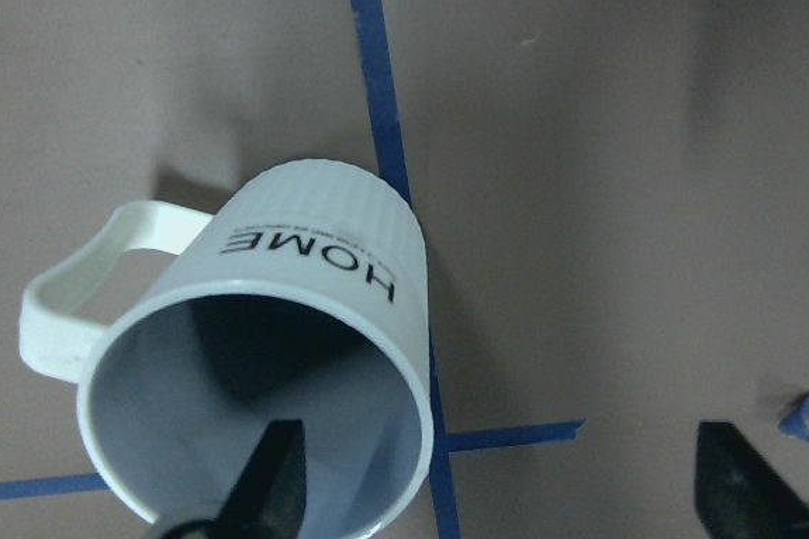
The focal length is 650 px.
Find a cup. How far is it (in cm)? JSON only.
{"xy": [190, 352], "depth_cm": 20.0}
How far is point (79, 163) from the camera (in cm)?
22.2
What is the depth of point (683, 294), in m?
0.247
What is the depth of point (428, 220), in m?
0.234
